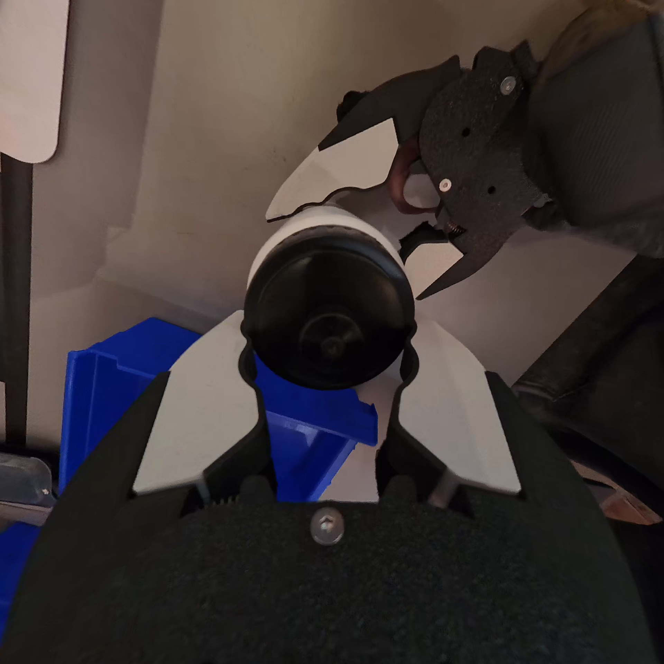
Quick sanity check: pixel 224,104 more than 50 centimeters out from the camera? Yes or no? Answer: no
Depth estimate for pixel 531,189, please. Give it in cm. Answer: approx. 13.9 centimeters
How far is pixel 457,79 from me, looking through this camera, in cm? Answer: approx. 12.2 centimeters
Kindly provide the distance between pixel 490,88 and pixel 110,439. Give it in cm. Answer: approx. 18.8 centimeters
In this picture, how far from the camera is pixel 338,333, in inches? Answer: approx. 4.0 inches
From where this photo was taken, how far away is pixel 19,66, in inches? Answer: approx. 8.5 inches
